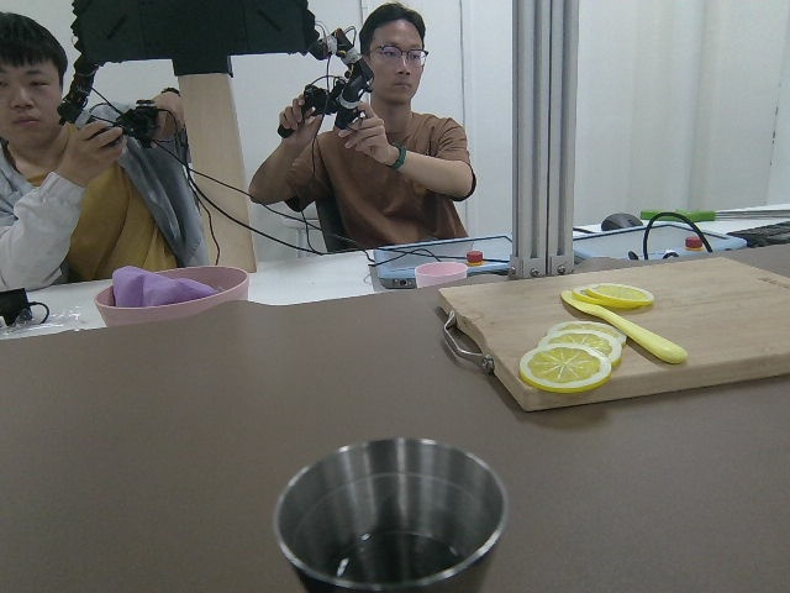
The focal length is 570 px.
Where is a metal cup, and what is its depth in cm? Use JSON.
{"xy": [393, 513], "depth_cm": 25.1}
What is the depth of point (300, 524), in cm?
22.9
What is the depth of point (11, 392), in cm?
45.7
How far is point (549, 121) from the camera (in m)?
0.601
